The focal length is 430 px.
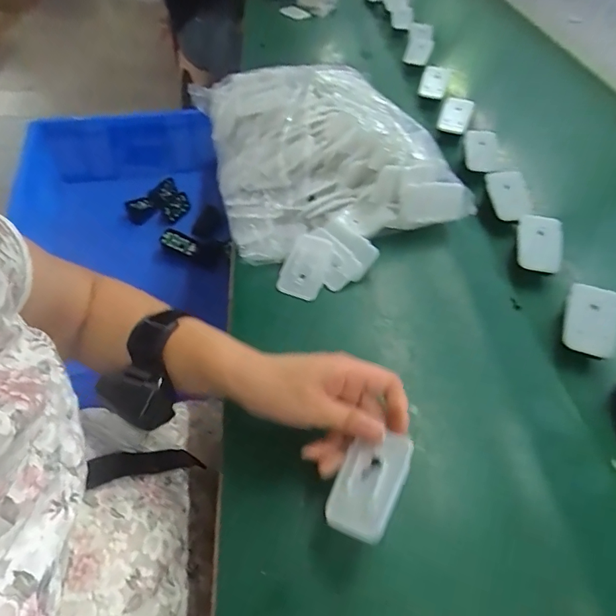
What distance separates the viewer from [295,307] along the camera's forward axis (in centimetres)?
44.3

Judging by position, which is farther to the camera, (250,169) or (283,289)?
(250,169)

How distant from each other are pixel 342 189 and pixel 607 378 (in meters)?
0.312

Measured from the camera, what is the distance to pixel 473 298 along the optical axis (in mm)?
444

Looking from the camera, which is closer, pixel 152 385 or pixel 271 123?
pixel 152 385

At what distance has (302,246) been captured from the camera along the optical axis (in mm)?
459

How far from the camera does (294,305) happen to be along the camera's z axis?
0.443 meters

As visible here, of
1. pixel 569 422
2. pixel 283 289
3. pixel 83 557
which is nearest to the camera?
pixel 83 557

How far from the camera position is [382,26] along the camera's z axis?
84.2 centimetres

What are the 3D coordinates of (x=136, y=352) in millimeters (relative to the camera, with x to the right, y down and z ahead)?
(-137, 35, 347)

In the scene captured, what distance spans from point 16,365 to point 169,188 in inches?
27.00

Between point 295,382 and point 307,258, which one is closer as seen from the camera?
point 295,382

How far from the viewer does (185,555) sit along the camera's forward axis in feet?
1.166

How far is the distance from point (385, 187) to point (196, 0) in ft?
3.264

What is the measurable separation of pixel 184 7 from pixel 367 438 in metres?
1.308

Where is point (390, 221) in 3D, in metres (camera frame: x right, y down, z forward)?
(0.093, -0.098, 0.489)

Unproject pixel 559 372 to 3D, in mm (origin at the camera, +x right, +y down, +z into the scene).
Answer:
(230, 59, 396)

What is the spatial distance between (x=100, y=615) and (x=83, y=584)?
22 millimetres

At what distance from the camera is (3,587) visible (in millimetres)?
199

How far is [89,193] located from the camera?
846 millimetres

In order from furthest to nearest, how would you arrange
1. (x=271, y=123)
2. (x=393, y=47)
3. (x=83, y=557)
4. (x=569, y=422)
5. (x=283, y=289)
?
(x=393, y=47)
(x=271, y=123)
(x=283, y=289)
(x=569, y=422)
(x=83, y=557)

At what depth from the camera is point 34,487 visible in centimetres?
22.6

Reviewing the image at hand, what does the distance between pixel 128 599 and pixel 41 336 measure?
184 millimetres
